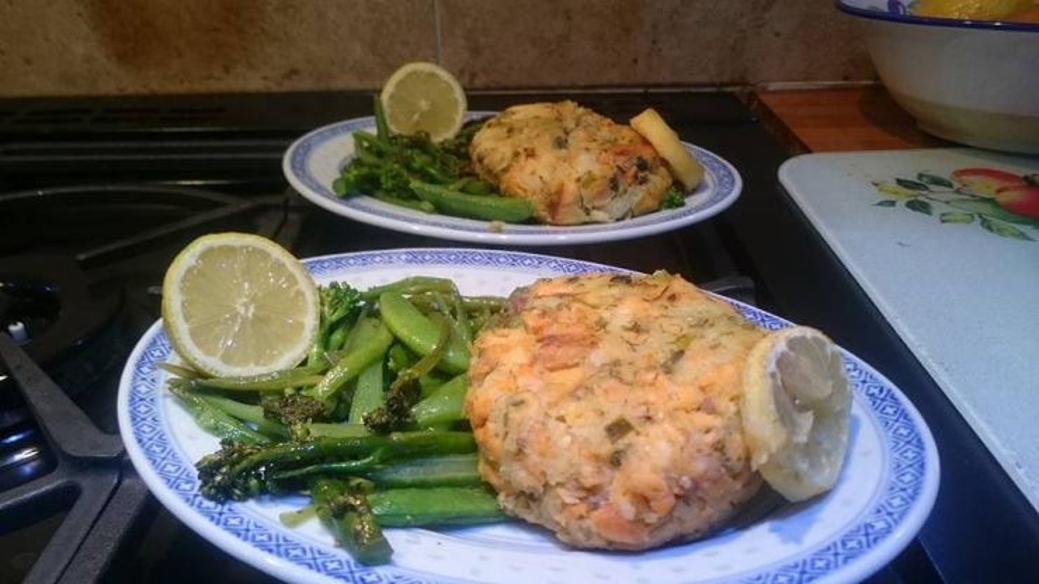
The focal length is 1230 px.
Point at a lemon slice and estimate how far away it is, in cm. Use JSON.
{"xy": [796, 412], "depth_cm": 40.9}
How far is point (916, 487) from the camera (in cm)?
41.0
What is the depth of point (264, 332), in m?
0.485
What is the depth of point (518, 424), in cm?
41.7
